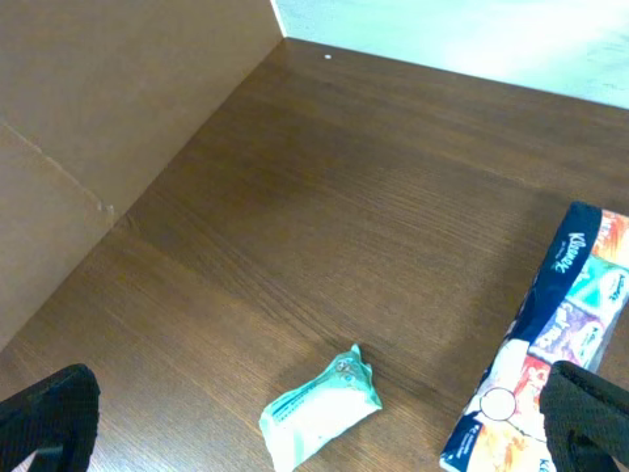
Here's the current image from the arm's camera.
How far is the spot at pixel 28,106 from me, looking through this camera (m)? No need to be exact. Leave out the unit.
0.47
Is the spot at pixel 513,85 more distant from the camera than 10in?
Yes.
